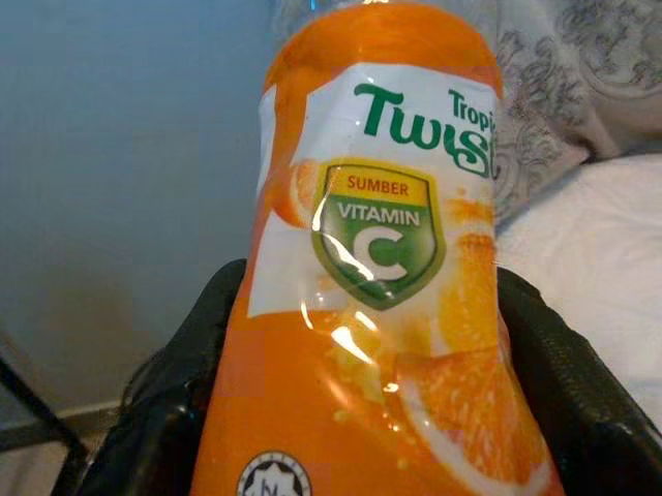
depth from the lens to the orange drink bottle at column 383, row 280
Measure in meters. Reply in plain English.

Approximately 0.064 m.

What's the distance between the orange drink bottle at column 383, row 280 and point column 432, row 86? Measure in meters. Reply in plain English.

That's roughly 0.038 m.

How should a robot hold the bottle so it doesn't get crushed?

Gently but firmly around its sides.

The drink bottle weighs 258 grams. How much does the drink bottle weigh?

The drink bottle weighs 258 grams.

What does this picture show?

It shows a close-up of a Tropicana Twister orange drink bottle between black gripper fingers, with a wall and some fabric behind it.

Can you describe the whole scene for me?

A plastic bottle with an orange and white label is held between two black gripper fingers. Behind it are a plain bluish-grey wall on the left and, on the right, a grey patterned fabric above some white cloth. Light glints off the shiny label.

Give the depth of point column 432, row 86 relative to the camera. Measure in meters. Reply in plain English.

0.076 m.

